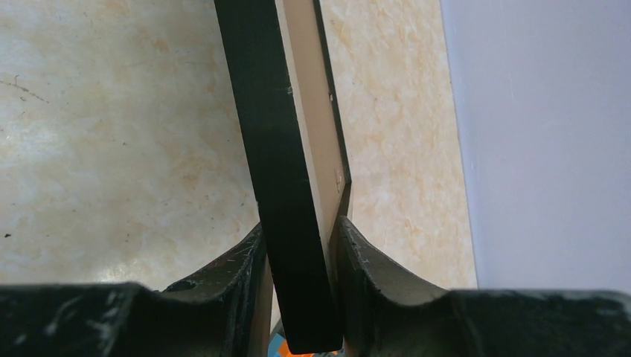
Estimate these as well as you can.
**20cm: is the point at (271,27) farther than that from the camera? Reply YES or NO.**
NO

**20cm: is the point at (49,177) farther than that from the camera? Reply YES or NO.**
YES

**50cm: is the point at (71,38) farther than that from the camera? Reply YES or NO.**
NO

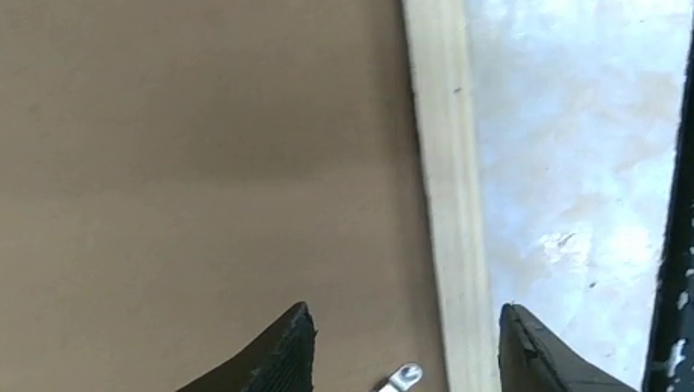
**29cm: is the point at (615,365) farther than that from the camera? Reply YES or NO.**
NO

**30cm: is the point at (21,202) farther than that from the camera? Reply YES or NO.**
NO

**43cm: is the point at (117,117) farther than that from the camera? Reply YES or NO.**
NO

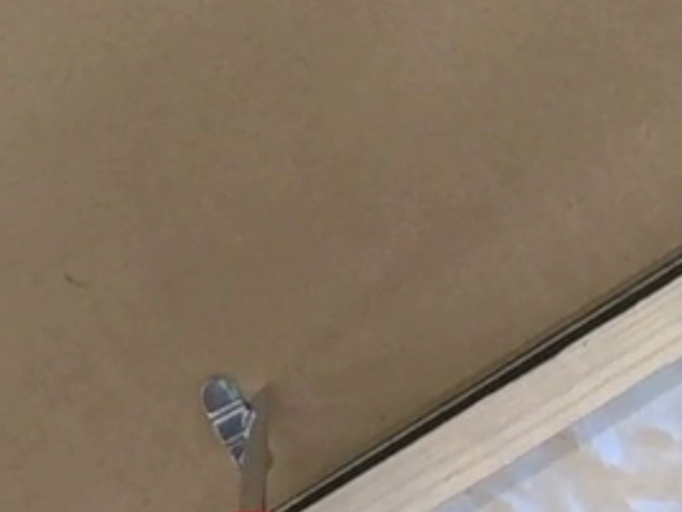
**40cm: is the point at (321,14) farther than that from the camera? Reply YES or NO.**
NO

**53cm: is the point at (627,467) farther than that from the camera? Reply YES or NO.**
NO

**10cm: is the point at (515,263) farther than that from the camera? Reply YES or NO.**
YES

